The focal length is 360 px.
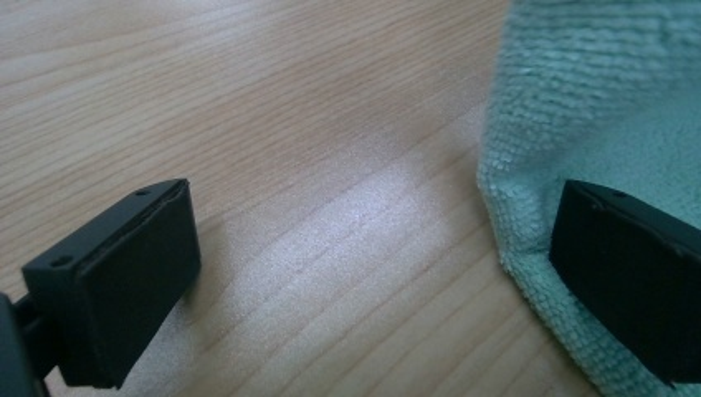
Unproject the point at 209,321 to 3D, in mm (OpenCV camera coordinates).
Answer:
(-36, 31, 90)

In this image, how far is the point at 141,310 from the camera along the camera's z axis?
6.6 cm

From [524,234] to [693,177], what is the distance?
0.052m

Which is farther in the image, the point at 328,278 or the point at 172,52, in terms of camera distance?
the point at 172,52

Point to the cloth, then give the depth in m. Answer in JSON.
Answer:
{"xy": [596, 106], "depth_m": 0.071}

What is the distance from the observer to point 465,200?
105 mm

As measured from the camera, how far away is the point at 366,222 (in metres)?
0.101

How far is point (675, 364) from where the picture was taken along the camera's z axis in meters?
0.059

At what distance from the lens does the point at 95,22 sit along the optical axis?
5.03 inches

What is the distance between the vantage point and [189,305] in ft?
0.300

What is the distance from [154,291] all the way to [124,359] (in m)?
0.013

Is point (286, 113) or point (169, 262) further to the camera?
point (286, 113)

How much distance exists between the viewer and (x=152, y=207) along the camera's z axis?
0.071m

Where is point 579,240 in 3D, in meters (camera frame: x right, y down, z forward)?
(0.049, 0.009, 0.076)

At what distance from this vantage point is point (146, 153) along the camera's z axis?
108mm

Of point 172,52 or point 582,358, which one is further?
point 172,52

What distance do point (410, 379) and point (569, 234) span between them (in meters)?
0.050

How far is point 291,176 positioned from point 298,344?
46 millimetres
